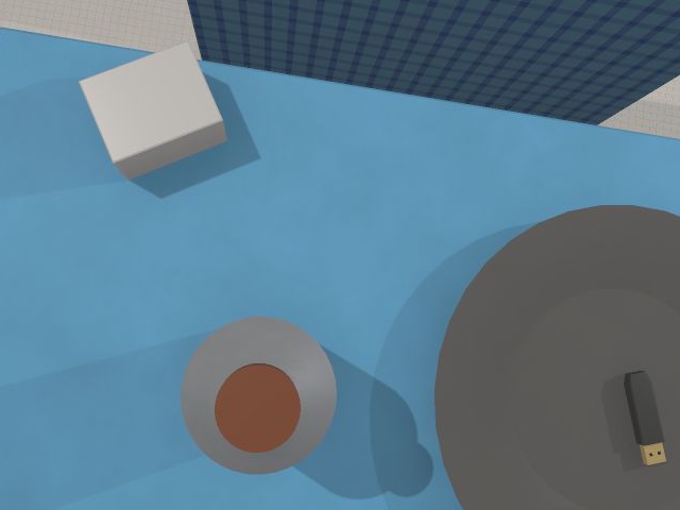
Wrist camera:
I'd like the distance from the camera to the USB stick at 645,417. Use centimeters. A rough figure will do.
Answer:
38 centimeters.
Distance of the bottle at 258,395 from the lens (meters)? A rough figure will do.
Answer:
0.22 meters.
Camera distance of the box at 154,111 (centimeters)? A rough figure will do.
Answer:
34 centimeters.
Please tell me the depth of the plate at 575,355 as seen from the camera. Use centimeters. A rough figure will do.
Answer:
39 centimeters.
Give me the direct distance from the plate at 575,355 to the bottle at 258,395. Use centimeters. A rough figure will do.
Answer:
24 centimeters.
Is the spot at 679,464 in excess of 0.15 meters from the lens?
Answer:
Yes.
